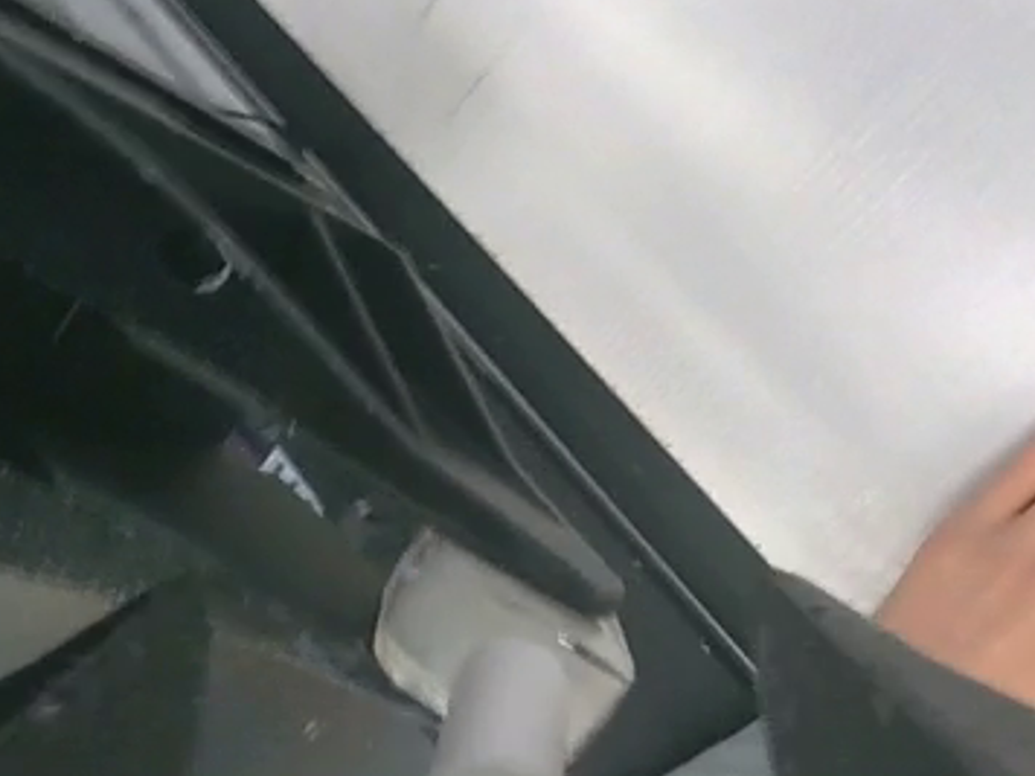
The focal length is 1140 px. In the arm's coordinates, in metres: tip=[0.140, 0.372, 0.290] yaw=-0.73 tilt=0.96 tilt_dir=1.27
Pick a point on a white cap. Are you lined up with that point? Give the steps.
White cap: pixel (498, 774)
Spot straight below the gripper: (523, 584)
Gap right in the picture ≈ 0.013 m (measured parallel to the ground, though from here the point appears left of the landing spot)
Gap up in the picture ≈ -0.017 m
Picture right, in the arm's axes = (cos(yaw), sin(yaw)) = (cos(-0.73), sin(-0.73)) = (0.745, -0.667)
Picture up, in the arm's axes = (-sin(yaw), cos(yaw)) = (0.667, 0.745)
Move = gap right × picture right + gap up × picture up = 0.013 × (0.745, -0.667) + (-0.017) × (0.667, 0.745) = (-0.002, -0.021) m
New position = tip + move = (0.140, 0.372) + (-0.002, -0.021) = (0.138, 0.351) m
Distance to move = √((-0.002)² + (-0.021)²) = 0.021 m
Lined up (within 0.02 m)? 0.021 ≥ 0.02, so no
